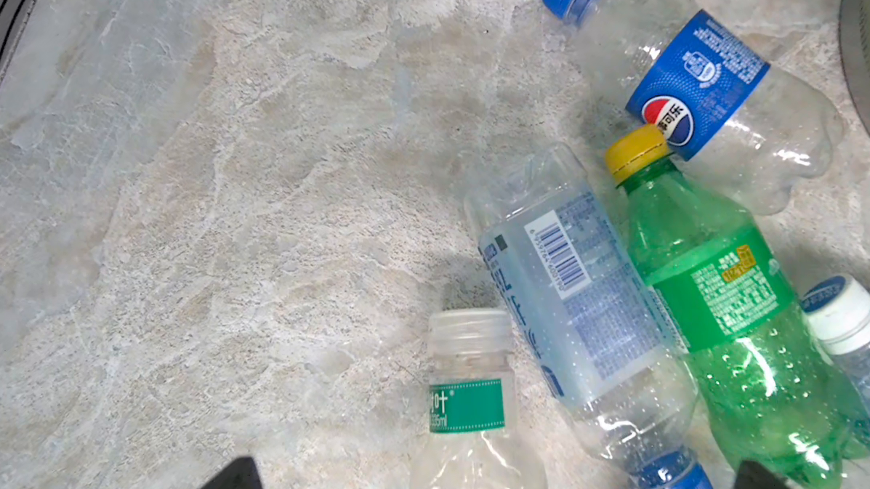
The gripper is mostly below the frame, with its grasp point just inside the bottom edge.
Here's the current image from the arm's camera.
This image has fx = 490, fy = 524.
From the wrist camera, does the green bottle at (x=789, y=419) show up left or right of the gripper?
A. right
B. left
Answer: A
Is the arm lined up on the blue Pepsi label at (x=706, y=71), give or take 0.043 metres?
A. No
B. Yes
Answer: A
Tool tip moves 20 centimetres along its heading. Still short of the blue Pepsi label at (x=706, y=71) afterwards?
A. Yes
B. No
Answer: B
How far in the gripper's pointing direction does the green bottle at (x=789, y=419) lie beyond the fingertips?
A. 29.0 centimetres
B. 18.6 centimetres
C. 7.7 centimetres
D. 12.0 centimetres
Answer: C
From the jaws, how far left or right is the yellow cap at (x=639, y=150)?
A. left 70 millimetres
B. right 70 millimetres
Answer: B
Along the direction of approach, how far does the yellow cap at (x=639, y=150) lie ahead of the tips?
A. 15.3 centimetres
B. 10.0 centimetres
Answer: A
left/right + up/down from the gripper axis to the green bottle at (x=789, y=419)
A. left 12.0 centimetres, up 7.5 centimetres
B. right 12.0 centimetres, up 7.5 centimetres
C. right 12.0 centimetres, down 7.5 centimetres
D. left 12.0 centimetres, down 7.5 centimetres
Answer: C
